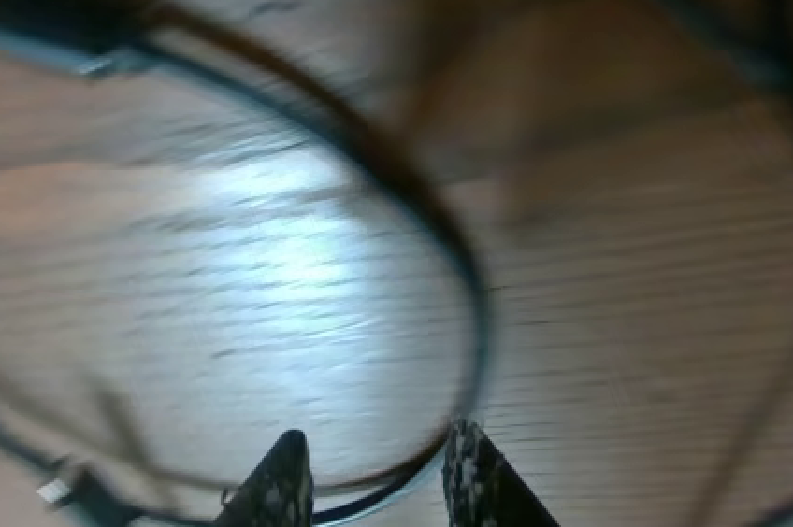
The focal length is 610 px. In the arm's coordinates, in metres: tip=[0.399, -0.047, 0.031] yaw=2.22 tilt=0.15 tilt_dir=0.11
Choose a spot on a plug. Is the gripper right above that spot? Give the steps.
Plug: pixel (14, 12)
Spot straight below the gripper: (378, 320)
Offset right in the picture ≈ -0.060 m
Offset up in the picture ≈ 0.063 m
Picture right, in the arm's axes = (cos(yaw), sin(yaw)) = (cos(2.22), sin(2.22)) = (-0.605, 0.797)
Picture up, in the arm's axes = (-sin(yaw), cos(yaw)) = (-0.797, -0.605)
Move = offset right × picture right + offset up × picture up = -0.060 × (-0.605, 0.797) + 0.063 × (-0.797, -0.605) = (-0.014, -0.086) m
Goal = tip + move = (0.399, -0.047) + (-0.014, -0.086) = (0.385, -0.133) m
Distance to move = √((-0.014)² + (-0.086)²) = 0.087 m
Lined up (within 0.02 m)? 0.087 ≥ 0.02, so no
